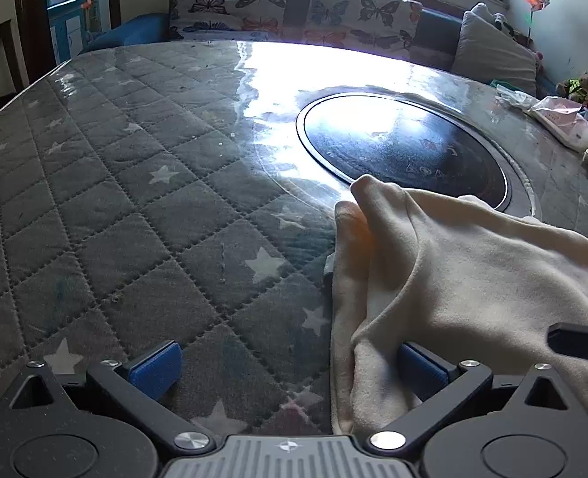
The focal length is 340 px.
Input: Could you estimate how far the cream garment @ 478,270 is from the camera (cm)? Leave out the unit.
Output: 17.5
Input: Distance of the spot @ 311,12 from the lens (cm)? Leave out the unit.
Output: 150.5
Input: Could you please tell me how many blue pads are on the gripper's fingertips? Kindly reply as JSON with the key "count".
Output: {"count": 2}
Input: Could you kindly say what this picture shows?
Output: It shows a gripper at a piece of cream cloth on a grey, star-patterned tabletop, with a round dark disc behind it.
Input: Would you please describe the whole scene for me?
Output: A gripper with blue-padded fingers is reaching over a table with a dark grey, quilted-looking cover patterned with stars, and a piece of cream fabric lies on the right. Behind the fabric is a shiny dark disc with a ring around it, reflecting bright light. In the background there are butterfly-patterned fabric and a pale cushion.
